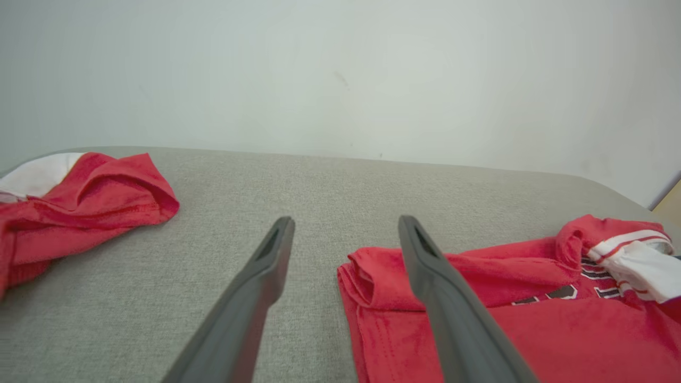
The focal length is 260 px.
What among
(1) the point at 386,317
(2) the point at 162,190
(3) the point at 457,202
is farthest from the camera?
(3) the point at 457,202

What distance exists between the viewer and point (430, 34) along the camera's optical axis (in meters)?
0.563

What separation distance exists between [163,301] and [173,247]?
47 mm

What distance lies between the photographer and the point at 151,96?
52.2cm

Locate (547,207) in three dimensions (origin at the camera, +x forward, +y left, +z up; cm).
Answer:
(32.0, -26.0, -3.0)

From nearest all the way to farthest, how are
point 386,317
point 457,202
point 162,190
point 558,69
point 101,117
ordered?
point 386,317, point 162,190, point 457,202, point 101,117, point 558,69

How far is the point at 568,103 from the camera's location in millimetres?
708

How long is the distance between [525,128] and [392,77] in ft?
1.415

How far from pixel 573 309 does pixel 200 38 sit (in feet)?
2.134

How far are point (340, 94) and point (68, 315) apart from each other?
21.88 inches

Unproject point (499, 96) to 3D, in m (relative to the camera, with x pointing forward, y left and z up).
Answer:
(0.666, -0.413, 0.227)

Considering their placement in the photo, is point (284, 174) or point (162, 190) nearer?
point (162, 190)

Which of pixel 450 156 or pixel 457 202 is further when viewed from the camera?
pixel 450 156

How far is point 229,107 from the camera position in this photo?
1.849ft

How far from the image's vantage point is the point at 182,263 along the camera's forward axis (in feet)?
0.625

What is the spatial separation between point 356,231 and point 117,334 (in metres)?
0.180

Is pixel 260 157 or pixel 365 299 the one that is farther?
pixel 260 157

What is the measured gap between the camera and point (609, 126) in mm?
764

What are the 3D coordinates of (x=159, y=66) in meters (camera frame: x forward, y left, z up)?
(0.497, 0.351, 0.230)

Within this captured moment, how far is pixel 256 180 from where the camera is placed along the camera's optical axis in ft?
0.979

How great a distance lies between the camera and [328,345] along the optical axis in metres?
0.158

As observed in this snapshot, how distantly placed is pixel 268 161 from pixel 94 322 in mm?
230

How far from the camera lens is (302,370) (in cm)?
14.5
